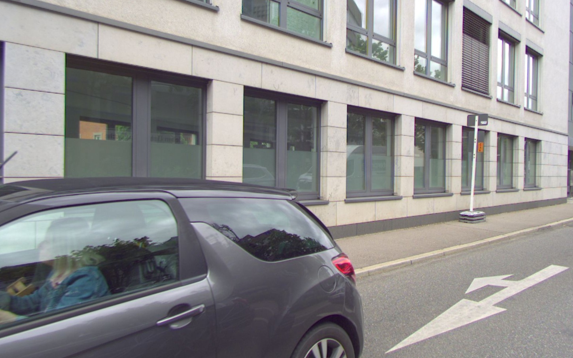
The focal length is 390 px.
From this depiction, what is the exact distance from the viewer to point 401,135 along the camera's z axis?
32.3 feet

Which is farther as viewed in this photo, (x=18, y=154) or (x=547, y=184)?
(x=547, y=184)

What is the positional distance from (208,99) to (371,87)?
13.7 ft

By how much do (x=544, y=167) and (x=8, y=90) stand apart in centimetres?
1892

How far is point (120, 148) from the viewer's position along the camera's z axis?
18.1 ft

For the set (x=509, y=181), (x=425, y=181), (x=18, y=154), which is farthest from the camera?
(x=509, y=181)

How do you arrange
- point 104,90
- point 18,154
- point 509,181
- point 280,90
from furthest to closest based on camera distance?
point 509,181 → point 104,90 → point 280,90 → point 18,154

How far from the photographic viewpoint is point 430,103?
1056cm

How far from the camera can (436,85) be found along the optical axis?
1086cm

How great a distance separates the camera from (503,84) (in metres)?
14.5

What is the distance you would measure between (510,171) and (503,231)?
6.80 m

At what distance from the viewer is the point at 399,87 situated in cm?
965

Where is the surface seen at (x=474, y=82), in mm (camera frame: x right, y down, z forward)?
(5964, -2940, 12472)

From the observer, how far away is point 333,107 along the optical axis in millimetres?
8079

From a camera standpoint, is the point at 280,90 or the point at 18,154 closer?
the point at 18,154

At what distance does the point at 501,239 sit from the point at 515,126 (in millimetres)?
7403

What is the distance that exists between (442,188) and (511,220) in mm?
2329

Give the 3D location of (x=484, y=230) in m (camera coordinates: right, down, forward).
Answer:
(4.92, 1.21, 9.82)

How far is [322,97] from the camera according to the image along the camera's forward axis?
25.8 ft

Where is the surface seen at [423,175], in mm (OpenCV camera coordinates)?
(3753, -90, 10800)

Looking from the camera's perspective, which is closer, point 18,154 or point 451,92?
point 18,154

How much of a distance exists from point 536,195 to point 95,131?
17.0 meters

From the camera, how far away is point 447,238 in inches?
334
